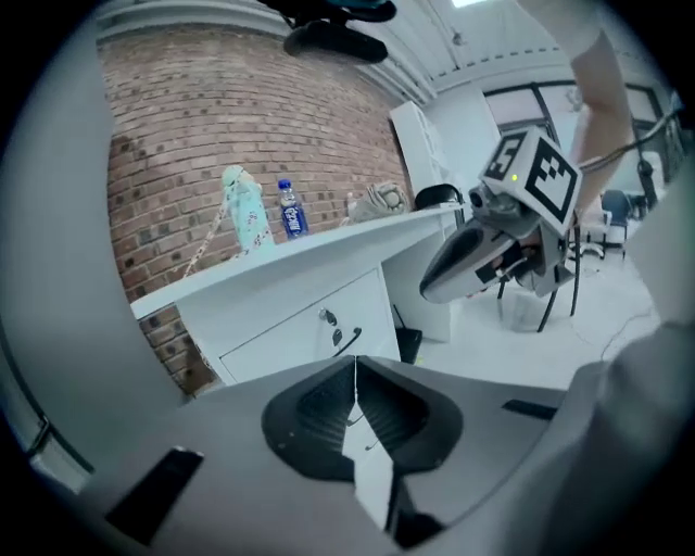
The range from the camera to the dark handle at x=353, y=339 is 29.1 cm.
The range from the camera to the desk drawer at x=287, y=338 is 20.8 cm.
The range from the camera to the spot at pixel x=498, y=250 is 10.8 cm.
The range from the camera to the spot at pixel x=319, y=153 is 82.6 cm.
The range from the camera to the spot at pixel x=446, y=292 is 15.2 cm.
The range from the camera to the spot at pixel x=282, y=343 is 20.4 cm.
